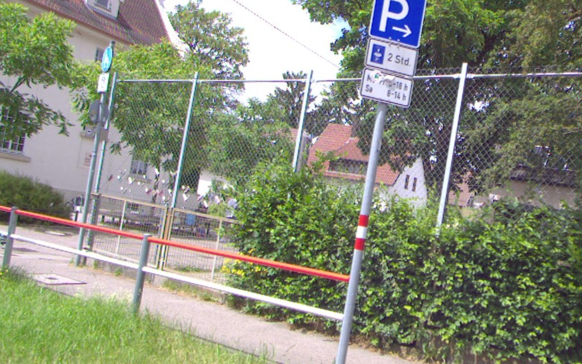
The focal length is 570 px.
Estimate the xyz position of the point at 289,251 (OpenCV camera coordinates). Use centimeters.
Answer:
(0, 88, 744)

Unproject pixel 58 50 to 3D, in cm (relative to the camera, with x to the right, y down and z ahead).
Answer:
(-631, -347, 1743)

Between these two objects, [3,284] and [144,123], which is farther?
[144,123]

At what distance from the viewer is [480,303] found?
5.64 meters

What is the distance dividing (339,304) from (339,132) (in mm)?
48390

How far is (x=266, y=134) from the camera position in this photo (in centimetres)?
2652

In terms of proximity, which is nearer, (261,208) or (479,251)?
(479,251)

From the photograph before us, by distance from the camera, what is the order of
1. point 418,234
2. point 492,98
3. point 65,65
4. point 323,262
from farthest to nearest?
point 65,65 > point 492,98 > point 323,262 > point 418,234

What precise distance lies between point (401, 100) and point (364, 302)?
2.90 m

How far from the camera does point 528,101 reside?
730cm

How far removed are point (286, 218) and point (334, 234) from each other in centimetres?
90

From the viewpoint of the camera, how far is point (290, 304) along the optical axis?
23.9 feet

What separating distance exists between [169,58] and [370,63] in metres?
18.1

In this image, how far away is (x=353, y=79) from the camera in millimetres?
7358

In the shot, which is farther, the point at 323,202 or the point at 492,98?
the point at 492,98

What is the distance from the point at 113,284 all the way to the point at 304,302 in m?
3.37

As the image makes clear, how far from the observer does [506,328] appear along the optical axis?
5.49 m

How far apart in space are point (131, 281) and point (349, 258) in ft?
13.4

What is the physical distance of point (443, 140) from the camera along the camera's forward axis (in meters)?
21.0

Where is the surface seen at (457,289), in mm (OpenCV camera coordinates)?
(1820, 1133, 5966)

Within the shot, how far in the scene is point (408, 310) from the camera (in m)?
6.23

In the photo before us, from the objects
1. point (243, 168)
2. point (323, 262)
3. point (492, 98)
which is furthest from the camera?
point (243, 168)

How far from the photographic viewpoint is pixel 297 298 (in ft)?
23.8
